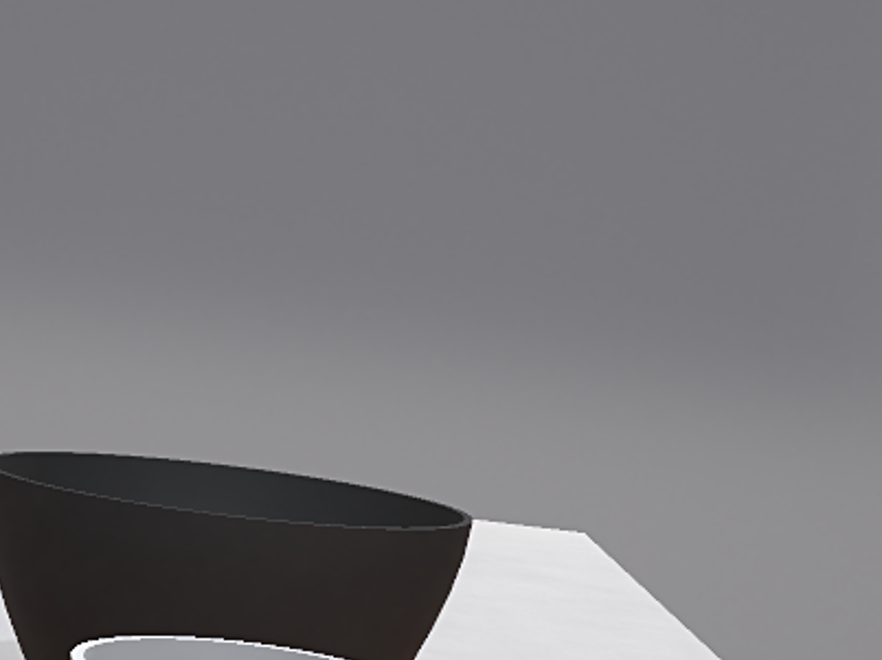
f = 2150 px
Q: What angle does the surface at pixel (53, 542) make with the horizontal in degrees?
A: roughly 77 degrees
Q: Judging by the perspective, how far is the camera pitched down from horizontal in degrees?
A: roughly 1 degree
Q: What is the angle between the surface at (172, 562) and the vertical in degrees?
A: roughly 13 degrees
